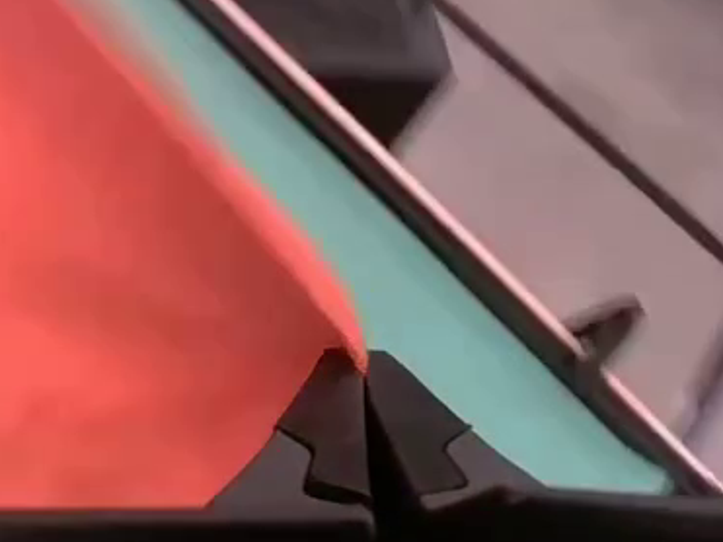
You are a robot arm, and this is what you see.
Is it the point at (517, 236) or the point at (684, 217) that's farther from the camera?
The point at (684, 217).
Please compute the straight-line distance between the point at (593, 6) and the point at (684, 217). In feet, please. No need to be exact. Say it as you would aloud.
Two feet.
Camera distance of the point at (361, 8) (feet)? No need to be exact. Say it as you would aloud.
Three feet.
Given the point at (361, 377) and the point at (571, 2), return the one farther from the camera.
The point at (571, 2).
